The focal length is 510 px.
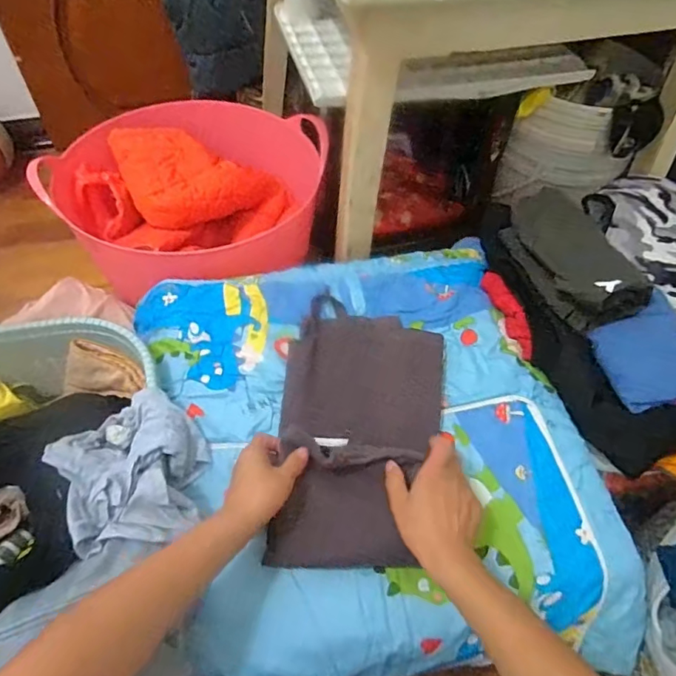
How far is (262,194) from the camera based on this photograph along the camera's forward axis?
0.975m

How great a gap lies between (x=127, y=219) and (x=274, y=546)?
2.127 ft

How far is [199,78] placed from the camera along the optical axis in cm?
125.4

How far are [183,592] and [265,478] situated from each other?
0.428 feet

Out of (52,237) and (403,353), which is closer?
(403,353)

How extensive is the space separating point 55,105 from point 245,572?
4.417 ft

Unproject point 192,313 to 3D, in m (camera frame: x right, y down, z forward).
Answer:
(-0.202, -0.035, 0.705)

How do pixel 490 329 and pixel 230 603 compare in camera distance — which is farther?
pixel 490 329

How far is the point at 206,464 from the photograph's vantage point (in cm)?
59.2

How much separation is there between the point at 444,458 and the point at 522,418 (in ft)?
0.565

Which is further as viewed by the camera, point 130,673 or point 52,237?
point 52,237

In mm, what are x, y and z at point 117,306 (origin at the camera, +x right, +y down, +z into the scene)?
(-365, -52, 839)

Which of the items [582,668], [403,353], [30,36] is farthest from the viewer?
[30,36]

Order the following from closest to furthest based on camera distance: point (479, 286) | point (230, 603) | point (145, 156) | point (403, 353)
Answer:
point (230, 603)
point (403, 353)
point (479, 286)
point (145, 156)

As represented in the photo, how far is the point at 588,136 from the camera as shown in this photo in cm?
92.9

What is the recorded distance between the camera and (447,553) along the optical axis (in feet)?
1.533

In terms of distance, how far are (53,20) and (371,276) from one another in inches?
42.31

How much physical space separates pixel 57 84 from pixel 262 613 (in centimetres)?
138.6

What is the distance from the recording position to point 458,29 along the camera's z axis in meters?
0.782

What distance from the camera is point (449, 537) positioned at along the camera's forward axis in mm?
476

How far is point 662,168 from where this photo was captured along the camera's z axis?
0.955 meters

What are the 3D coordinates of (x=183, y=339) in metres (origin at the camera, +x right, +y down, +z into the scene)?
(-0.209, 0.002, 0.687)

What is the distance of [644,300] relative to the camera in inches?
27.12
